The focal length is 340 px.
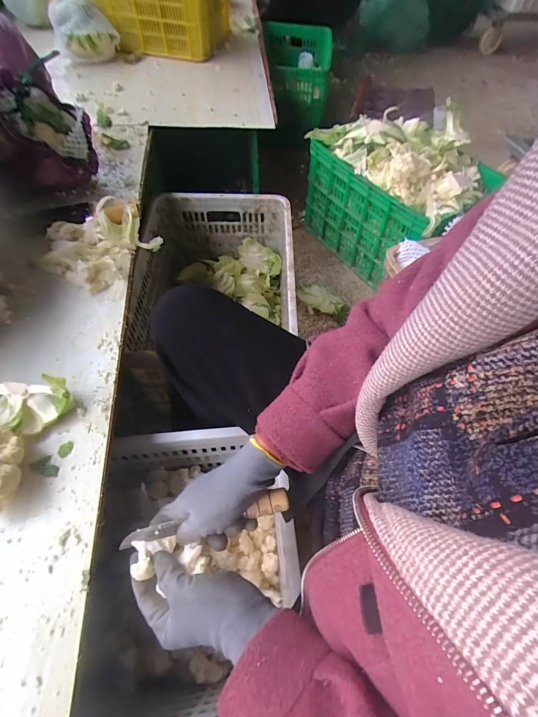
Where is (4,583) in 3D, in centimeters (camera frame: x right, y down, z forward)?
(-28.5, 24.5, 36.6)

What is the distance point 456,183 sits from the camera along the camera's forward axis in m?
0.890

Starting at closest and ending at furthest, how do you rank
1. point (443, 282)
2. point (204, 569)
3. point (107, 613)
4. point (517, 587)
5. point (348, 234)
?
point (517, 587), point (443, 282), point (204, 569), point (107, 613), point (348, 234)

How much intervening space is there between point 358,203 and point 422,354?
3.344 ft

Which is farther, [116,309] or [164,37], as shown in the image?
[164,37]

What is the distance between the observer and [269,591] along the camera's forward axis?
1.856ft

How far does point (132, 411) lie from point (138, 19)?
4.005 feet

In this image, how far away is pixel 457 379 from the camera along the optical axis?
15.4 cm

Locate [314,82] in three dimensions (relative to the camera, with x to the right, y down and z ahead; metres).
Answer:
(0.192, -1.123, 1.454)

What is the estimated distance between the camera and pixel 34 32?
1.337 meters

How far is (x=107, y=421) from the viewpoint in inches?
18.85

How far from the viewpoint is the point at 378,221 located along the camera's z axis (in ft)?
3.323

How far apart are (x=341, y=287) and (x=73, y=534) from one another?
3.280ft

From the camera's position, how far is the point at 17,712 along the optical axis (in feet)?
1.004

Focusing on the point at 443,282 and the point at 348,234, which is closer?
the point at 443,282

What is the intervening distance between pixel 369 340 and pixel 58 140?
819 millimetres

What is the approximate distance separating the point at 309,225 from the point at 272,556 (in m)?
1.120

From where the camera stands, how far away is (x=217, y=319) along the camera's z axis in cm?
46.0

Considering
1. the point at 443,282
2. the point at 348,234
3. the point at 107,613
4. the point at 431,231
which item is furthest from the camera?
the point at 348,234

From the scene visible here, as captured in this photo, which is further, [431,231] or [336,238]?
[336,238]

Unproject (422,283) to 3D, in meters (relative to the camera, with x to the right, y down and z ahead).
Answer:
(0.122, -0.058, 0.267)

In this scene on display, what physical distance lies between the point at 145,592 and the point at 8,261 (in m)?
0.612

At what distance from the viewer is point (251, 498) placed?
0.332m
